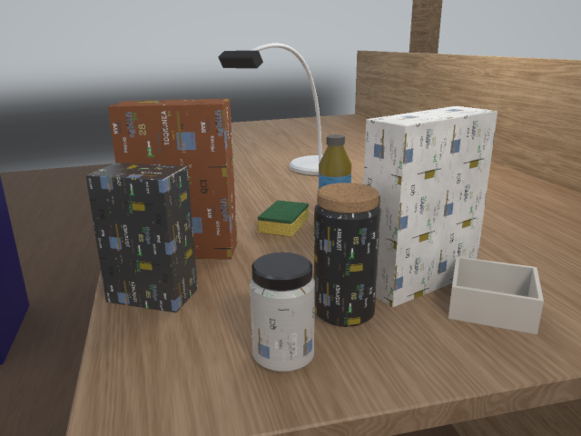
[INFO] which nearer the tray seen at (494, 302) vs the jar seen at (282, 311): the jar
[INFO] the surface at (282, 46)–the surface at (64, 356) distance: 1.531 metres
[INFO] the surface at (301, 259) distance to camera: 0.480 metres
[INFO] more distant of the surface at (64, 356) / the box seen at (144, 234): the surface at (64, 356)
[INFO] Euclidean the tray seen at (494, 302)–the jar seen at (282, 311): 0.251 metres
